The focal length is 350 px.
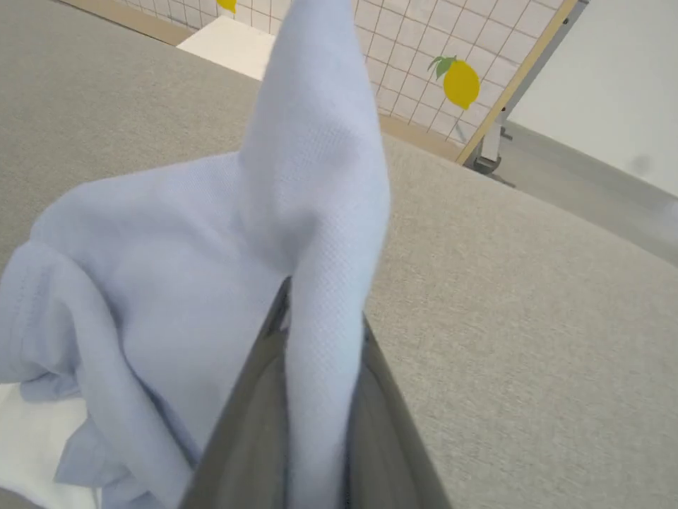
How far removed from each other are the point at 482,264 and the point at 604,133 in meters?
0.850

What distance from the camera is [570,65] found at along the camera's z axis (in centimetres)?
81.4

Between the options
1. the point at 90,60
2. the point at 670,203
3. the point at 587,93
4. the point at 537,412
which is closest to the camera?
the point at 537,412

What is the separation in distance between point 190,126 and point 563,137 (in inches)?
38.19

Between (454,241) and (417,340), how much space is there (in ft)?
0.339

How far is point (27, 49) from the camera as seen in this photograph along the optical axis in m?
0.320

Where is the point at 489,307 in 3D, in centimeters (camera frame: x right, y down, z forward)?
(11.6, 4.1, 28.4)

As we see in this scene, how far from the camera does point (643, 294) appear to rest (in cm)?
34.5

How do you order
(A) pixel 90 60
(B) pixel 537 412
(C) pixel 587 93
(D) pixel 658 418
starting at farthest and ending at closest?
1. (C) pixel 587 93
2. (A) pixel 90 60
3. (D) pixel 658 418
4. (B) pixel 537 412

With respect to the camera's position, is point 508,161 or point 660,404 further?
point 508,161

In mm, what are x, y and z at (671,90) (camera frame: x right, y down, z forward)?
(711, -350, 782)

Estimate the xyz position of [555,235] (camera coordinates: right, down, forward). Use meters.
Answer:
(0.209, -0.019, 0.358)

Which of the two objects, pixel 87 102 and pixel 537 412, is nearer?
pixel 537 412

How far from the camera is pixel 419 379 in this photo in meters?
0.239

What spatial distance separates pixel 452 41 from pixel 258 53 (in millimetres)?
411

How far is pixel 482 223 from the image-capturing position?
1.108 ft

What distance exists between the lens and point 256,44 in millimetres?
793

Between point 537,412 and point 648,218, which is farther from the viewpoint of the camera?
point 648,218

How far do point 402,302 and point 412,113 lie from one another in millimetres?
705

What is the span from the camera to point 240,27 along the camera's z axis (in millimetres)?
820

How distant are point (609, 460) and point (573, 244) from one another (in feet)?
0.628

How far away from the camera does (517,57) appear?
0.689 meters

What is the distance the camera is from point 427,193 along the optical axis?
34.1 centimetres
